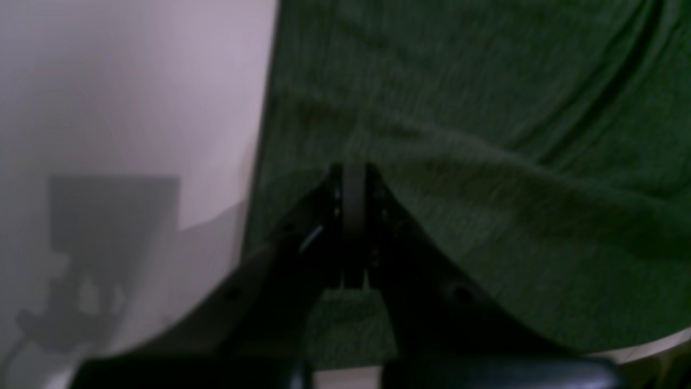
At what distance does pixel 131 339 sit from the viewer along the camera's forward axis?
13.3 centimetres

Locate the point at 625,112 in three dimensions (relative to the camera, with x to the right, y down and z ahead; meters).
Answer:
(0.161, -0.050, 0.169)

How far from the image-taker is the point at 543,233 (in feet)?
0.56

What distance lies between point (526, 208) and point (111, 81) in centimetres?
20.3

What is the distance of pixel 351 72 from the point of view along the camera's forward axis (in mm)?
130

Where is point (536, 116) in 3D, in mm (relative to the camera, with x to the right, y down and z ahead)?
(99, -44, 157)

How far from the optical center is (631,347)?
0.21m

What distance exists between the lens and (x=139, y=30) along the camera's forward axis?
0.356ft

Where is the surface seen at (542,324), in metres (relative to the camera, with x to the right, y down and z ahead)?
(0.126, 0.083, 0.192)

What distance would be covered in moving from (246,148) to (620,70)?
20.7 centimetres

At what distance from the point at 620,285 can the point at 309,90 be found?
238mm

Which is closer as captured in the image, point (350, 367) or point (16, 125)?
point (16, 125)

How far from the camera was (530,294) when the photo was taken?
184 millimetres

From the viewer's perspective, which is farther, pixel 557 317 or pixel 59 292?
pixel 557 317

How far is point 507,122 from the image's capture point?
0.15 metres

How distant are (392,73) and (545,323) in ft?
0.61

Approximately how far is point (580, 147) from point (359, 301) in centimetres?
15.2

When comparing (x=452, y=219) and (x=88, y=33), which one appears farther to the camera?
(x=452, y=219)

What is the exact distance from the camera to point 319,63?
0.13 meters

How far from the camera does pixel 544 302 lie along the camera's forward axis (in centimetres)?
18.8

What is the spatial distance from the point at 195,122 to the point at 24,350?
12.3 centimetres
